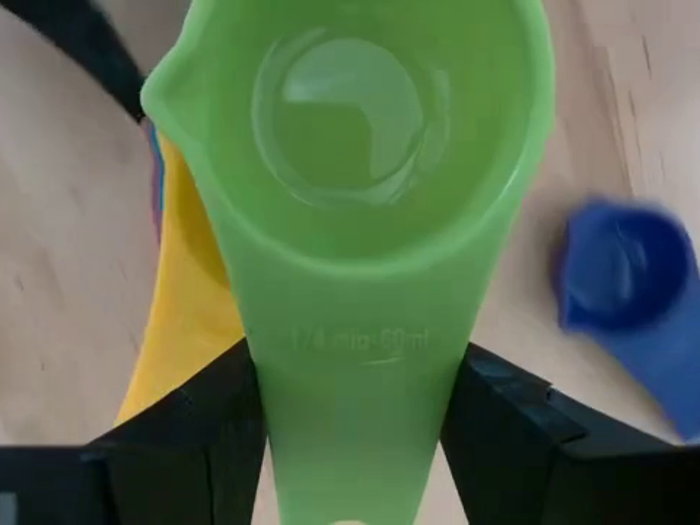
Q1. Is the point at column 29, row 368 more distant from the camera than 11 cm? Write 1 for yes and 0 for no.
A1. 1

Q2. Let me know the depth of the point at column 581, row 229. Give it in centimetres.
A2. Roughly 18.6 cm from the viewpoint.

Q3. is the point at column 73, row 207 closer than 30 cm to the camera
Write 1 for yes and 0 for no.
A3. 1

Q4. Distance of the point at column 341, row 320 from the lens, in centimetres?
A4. The point at column 341, row 320 sits about 8.2 cm away.

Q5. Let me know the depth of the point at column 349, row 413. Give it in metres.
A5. I'd estimate 0.092 m.

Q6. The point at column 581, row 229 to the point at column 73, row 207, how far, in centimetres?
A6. It comes to 19.7 cm.

